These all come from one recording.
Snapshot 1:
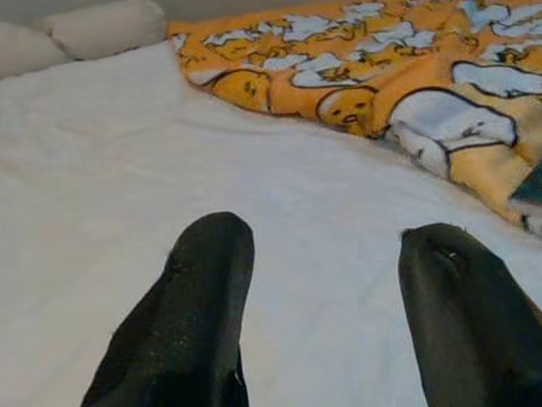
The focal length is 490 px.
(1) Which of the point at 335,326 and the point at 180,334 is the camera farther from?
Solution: The point at 335,326
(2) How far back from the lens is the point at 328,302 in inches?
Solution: 16 inches
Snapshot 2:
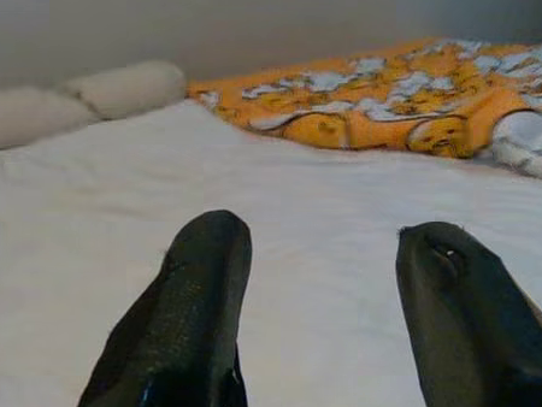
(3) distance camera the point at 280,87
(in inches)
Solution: 48 inches
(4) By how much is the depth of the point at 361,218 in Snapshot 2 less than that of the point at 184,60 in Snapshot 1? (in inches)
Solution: 16 inches
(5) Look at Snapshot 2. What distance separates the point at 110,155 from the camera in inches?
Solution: 38 inches
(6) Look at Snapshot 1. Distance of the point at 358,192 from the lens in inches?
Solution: 21 inches
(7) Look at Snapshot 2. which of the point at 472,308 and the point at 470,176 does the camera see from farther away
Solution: The point at 470,176
